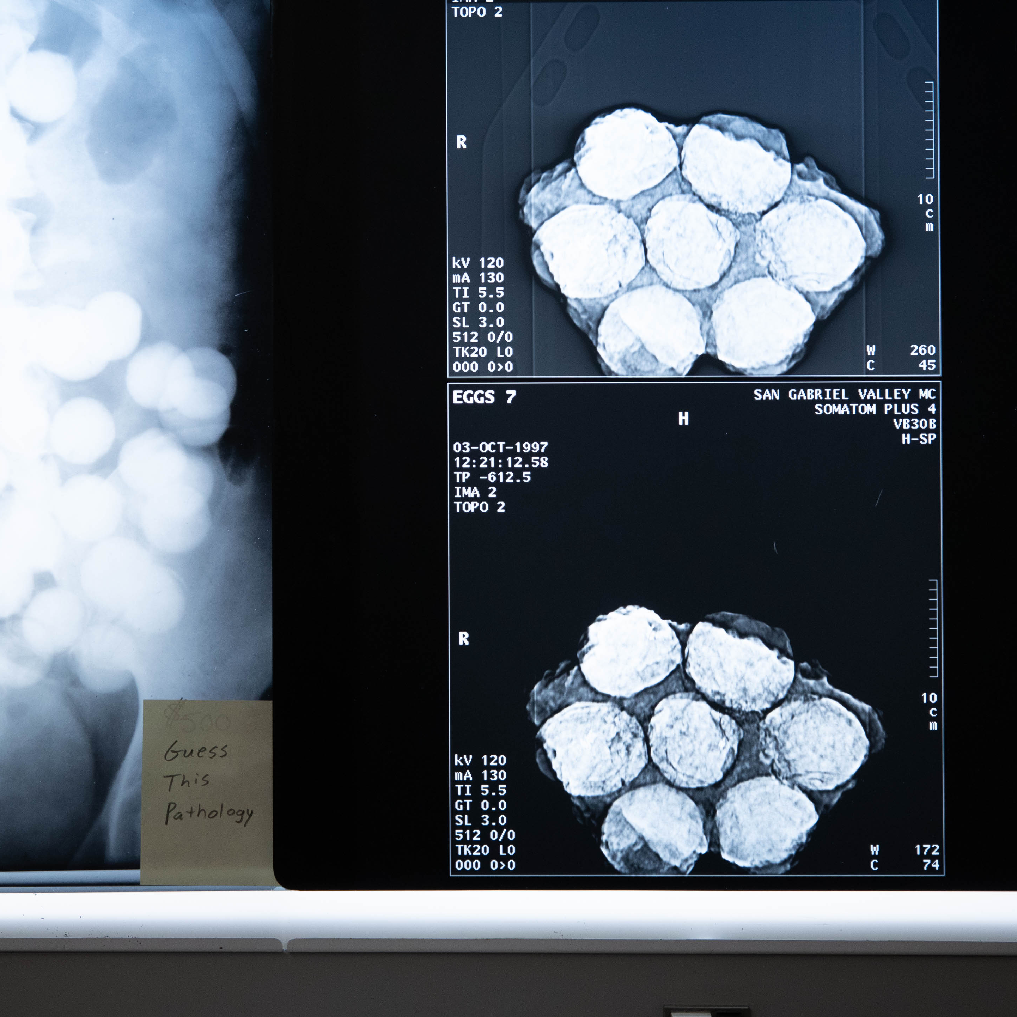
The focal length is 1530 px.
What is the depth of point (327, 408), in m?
0.644
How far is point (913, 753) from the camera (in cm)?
63.7
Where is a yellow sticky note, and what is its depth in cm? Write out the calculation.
Location: (209, 792)
Opposite edges: (207, 702), (209, 882)
Apparent size = sqrt((209 - 207)^2 + (882 - 702)^2) = 180 px
Physical size ≈ 7.6 cm
Depth = focal length * physical size / apparent size = 1530 * 7.6 / 180 = 64.6 cm
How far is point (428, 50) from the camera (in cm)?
64.7
